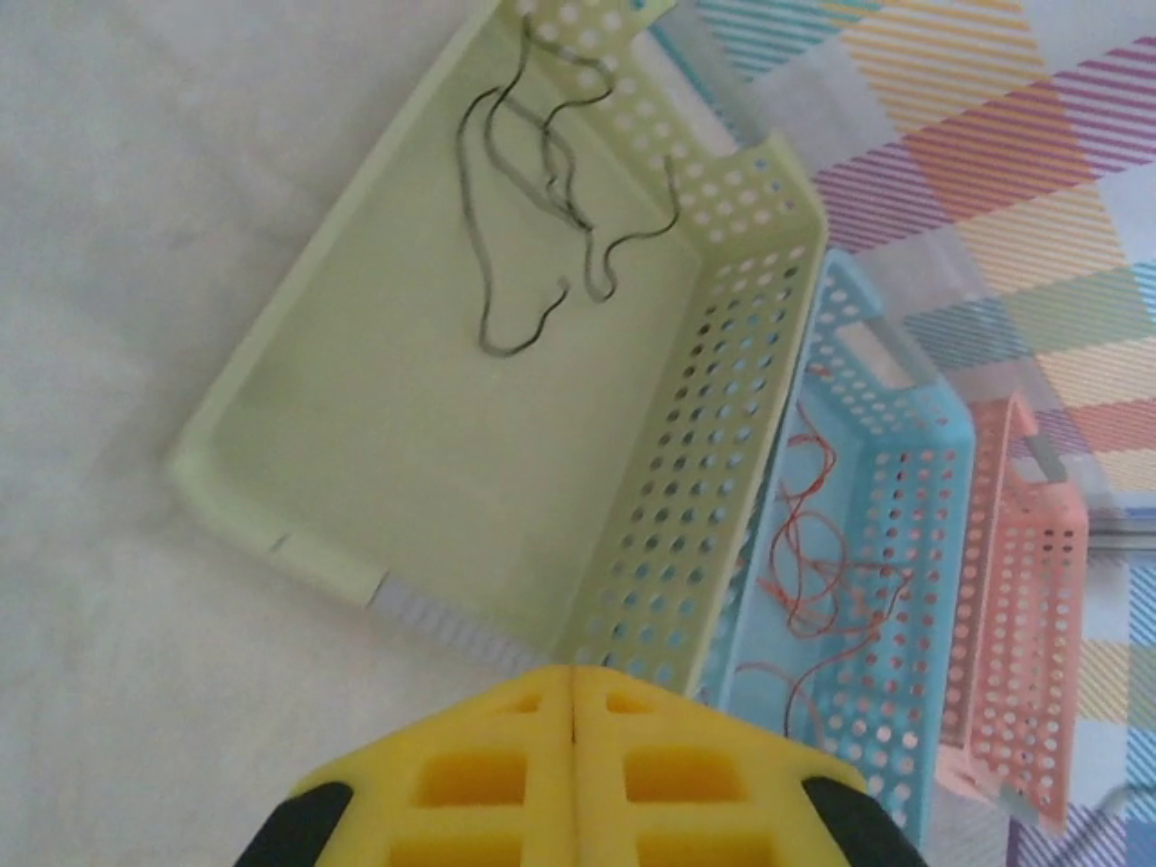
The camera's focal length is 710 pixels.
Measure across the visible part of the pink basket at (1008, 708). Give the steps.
Real size ≈ 29.7 cm
Opposite edges: (1000, 803), (1036, 421)
Size in the image = sqrt((1036 - 1000)^2 + (803 - 421)^2) = 384 px
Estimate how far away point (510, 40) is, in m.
0.343
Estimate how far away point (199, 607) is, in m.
0.244
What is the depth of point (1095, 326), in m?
0.559
